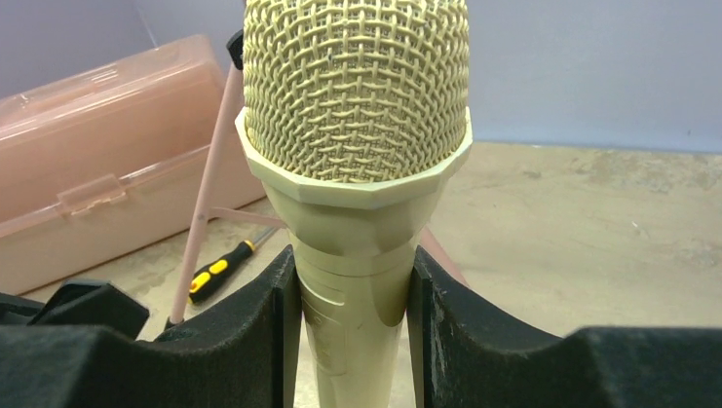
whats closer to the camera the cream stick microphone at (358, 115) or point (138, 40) I'd say the cream stick microphone at (358, 115).
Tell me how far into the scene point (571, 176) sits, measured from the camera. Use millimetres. 523 millimetres, roughly.
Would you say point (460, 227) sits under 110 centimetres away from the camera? yes
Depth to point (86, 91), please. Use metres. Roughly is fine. About 0.54 metres from the camera.
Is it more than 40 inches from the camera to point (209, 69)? no
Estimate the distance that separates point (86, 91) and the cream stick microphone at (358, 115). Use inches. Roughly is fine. Around 23 inches.
